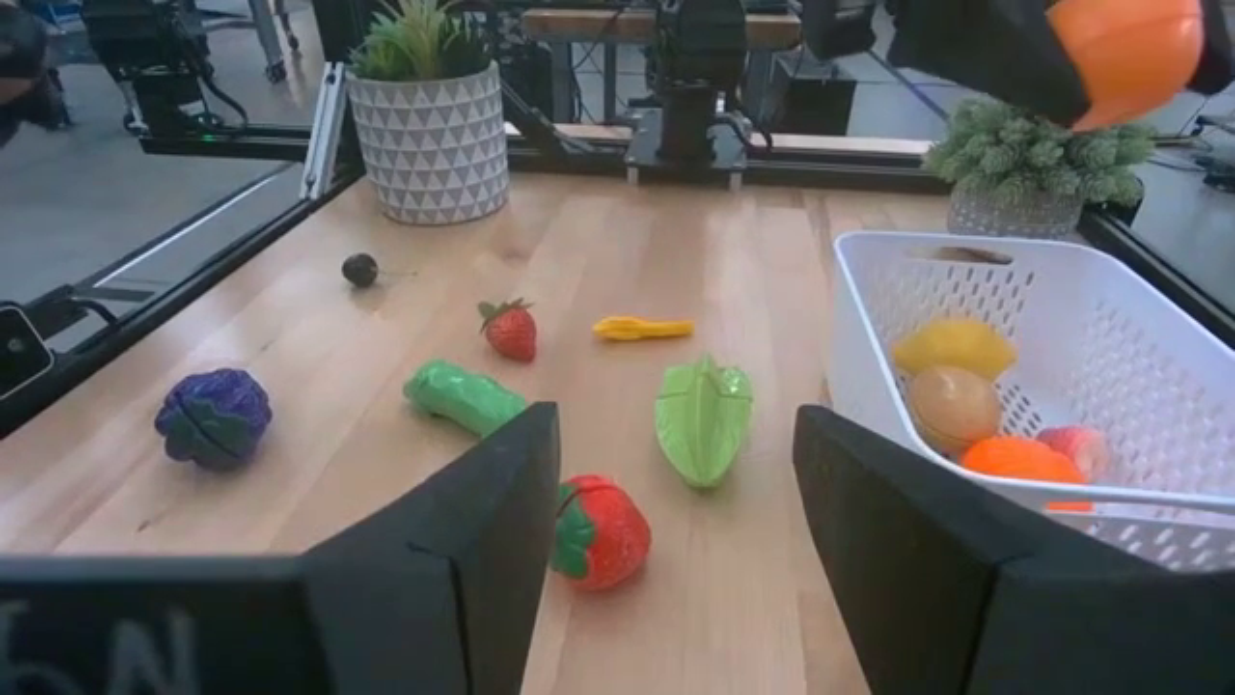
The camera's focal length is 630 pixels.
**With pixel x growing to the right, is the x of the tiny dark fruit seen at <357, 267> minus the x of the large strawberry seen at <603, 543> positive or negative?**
negative

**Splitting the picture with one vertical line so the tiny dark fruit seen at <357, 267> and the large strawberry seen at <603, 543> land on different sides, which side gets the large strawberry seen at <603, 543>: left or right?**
right

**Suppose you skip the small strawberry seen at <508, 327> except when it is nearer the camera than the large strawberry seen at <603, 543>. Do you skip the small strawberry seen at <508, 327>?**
yes

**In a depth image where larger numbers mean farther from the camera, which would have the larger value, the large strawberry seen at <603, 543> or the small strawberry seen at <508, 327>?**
the small strawberry

